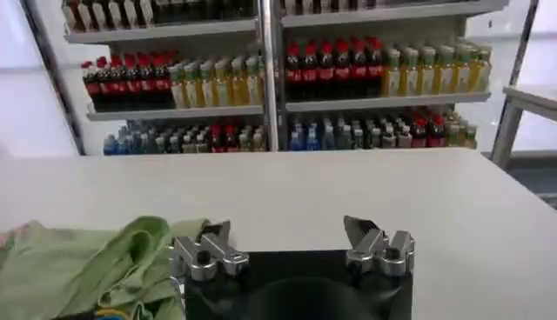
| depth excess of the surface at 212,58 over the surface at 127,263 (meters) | 1.12 |
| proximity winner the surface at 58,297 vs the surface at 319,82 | surface at 58,297 |
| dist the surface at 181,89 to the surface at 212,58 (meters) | 0.25 |
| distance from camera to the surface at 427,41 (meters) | 1.45 |
